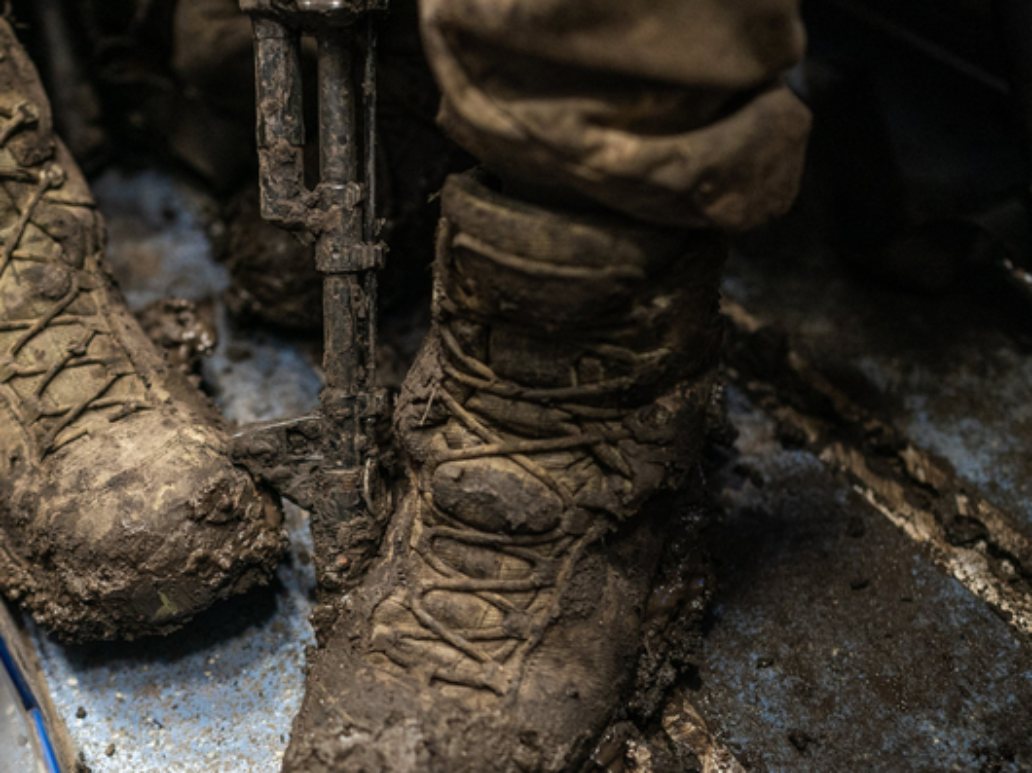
narrower than 20 centimetres, the boot toe cap at [148, 532]? -> Yes
For this image, determine the depth of the boot toe cap at [148, 532]. Write numbers in words. -> Fifty-seven centimetres
